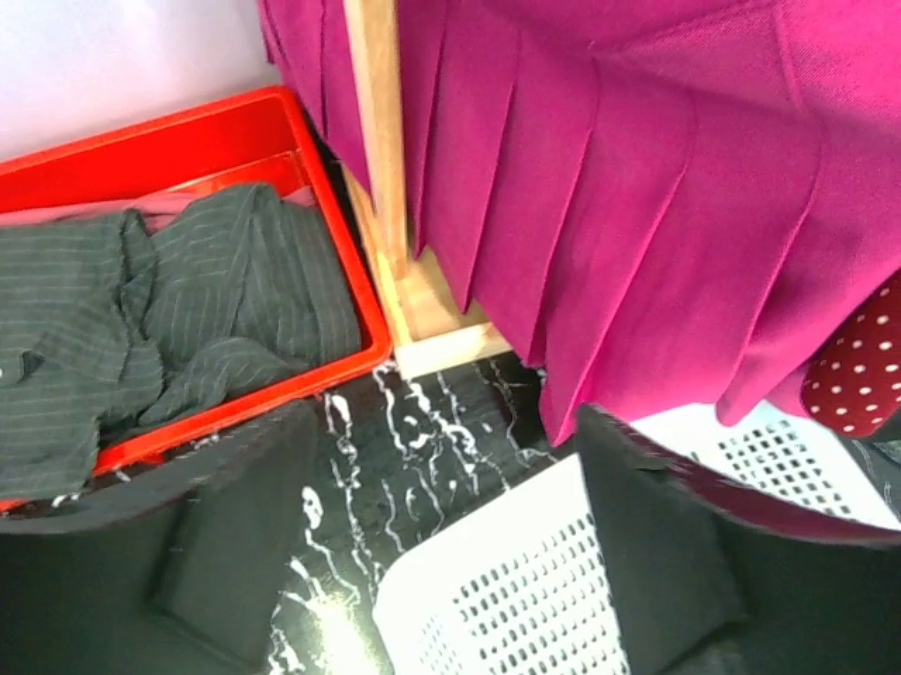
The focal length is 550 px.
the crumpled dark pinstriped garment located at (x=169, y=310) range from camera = 47.3 centimetres
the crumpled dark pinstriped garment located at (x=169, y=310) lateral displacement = left by 24.5 centimetres
